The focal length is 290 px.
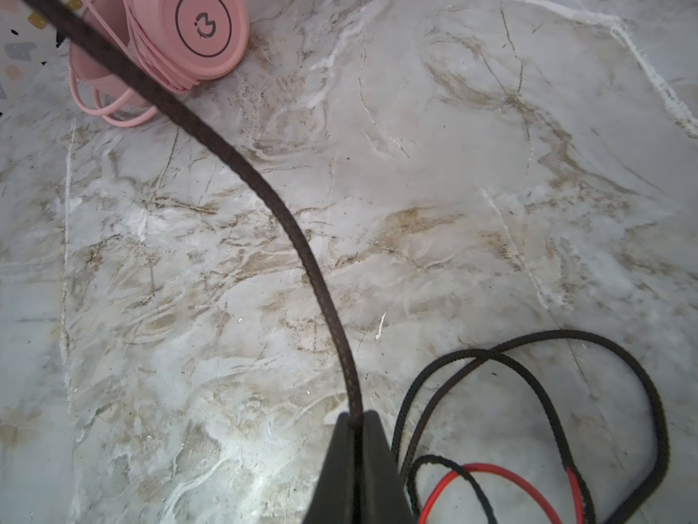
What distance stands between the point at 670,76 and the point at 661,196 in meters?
0.093

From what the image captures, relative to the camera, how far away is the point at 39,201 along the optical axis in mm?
347

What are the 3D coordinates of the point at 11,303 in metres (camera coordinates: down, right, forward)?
(0.038, -0.339, 0.306)

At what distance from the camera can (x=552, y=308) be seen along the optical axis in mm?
177

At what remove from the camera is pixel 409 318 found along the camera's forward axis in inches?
7.78

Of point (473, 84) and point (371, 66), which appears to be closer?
point (473, 84)

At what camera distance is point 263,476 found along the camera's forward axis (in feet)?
0.630

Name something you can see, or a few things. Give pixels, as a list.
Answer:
- black cable (308, 253)

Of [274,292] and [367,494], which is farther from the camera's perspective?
[274,292]

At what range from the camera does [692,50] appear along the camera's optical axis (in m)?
0.201

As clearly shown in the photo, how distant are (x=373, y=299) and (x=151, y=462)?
7.54 inches

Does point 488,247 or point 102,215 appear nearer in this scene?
point 488,247

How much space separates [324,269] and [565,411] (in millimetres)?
169

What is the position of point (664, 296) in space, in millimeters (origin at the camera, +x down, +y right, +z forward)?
(18, 181, 163)

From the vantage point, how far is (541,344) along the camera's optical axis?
17.2 cm

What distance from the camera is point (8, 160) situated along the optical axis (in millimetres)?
393

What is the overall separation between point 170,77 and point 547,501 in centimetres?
42.5

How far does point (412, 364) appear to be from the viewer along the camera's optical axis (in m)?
0.188
